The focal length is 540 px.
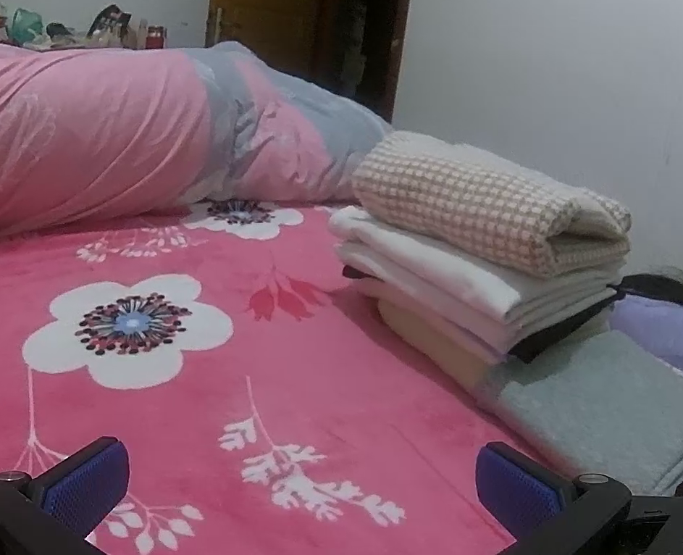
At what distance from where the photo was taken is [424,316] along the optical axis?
24.41 inches

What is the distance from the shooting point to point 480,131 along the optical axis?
185.0 cm

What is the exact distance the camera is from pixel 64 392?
1.532 feet

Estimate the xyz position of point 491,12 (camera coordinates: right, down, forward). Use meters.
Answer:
(0.545, -0.949, 1.720)

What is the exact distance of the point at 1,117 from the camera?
61.5cm

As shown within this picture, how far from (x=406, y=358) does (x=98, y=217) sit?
0.542m

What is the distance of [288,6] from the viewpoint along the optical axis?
2.520m

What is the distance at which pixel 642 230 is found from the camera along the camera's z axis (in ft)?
4.386

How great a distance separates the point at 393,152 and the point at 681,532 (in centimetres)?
58.7

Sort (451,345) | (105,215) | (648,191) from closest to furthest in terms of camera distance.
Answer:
(451,345) < (105,215) < (648,191)

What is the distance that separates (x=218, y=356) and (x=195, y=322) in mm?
77

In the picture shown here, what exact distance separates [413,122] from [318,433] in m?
1.904

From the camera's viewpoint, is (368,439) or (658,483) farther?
(368,439)

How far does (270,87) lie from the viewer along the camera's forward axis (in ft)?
3.519

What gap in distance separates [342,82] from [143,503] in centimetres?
289.5

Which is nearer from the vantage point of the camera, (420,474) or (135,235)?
(420,474)

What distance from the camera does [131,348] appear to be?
1.824 feet

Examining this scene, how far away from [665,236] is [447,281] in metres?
1.079

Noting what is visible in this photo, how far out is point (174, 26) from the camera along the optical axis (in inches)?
95.05

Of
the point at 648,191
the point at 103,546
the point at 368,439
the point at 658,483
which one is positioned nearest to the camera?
the point at 103,546

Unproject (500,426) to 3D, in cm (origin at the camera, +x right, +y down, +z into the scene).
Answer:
(16.3, 14.8, 51.7)

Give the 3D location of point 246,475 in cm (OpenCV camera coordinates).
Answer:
(-7.4, 15.7, 40.4)

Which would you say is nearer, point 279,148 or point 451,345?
point 451,345
